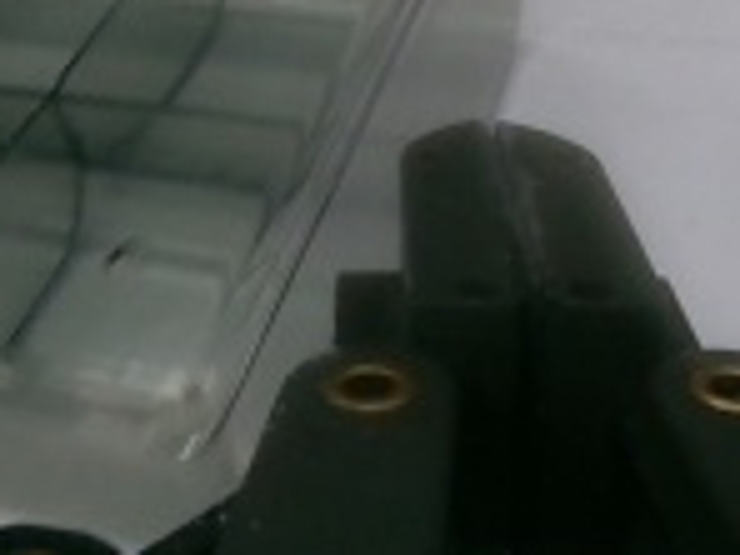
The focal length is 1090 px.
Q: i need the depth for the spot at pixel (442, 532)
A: 6 cm
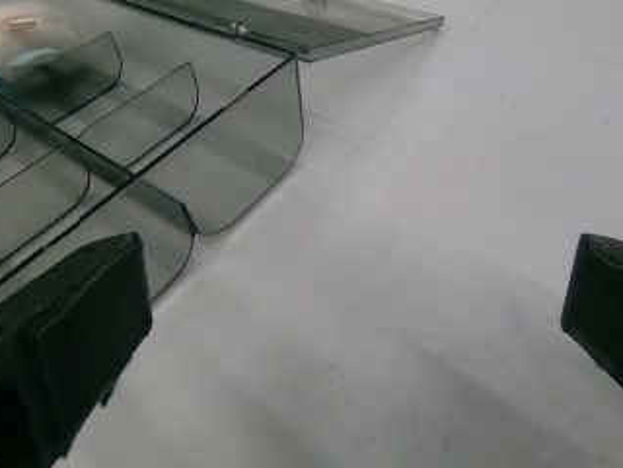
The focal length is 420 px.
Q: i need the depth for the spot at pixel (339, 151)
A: 18 cm
